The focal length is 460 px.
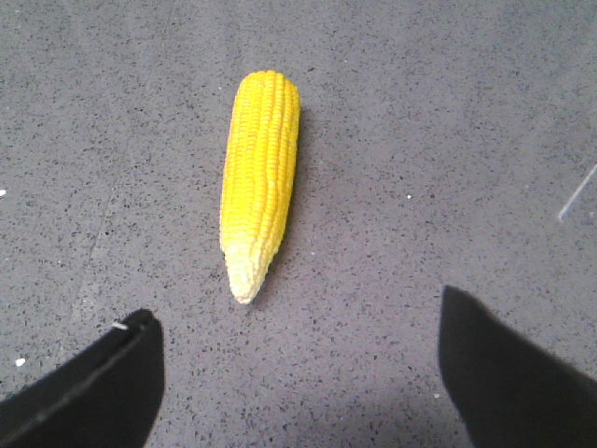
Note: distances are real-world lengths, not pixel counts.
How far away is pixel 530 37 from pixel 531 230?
23.5cm

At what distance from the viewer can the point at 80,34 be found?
0.445 m

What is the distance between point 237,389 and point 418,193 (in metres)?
0.188

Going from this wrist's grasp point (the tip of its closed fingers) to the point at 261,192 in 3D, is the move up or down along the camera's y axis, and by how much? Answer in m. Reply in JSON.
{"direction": "up", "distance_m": 0.045}

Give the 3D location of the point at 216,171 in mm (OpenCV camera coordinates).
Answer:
(-60, -32, 352)

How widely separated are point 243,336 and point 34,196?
0.187 m

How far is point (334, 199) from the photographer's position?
339 millimetres

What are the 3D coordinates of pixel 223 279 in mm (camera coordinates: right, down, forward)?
(-47, 43, 300)

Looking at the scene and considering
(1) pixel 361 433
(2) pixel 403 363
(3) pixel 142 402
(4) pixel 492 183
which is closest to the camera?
(3) pixel 142 402

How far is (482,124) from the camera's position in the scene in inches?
15.20

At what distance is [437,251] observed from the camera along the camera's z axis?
0.315m

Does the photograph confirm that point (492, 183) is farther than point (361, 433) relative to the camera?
Yes

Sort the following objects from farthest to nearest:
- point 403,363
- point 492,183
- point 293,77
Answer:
point 293,77 → point 492,183 → point 403,363

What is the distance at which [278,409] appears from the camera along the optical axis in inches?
10.07

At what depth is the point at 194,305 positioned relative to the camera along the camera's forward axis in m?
0.290

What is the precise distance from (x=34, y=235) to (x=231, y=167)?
144mm

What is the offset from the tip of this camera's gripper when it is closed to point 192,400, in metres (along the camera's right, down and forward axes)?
(-0.060, 0.072, 0.141)

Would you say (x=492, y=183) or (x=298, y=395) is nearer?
(x=298, y=395)

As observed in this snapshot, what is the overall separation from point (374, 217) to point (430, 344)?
95 millimetres

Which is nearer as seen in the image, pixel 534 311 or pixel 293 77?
pixel 534 311

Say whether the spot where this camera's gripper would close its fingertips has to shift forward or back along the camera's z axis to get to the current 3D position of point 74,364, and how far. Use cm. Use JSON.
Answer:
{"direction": "back", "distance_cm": 3.0}

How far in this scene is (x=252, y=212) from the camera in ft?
0.921

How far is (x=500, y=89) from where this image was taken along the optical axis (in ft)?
1.352

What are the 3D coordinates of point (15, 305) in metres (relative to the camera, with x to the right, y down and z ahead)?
(-0.173, 0.057, 0.287)

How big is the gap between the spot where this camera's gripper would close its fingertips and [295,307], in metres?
0.176

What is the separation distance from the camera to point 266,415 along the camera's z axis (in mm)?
254

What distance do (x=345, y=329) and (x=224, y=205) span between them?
108 millimetres
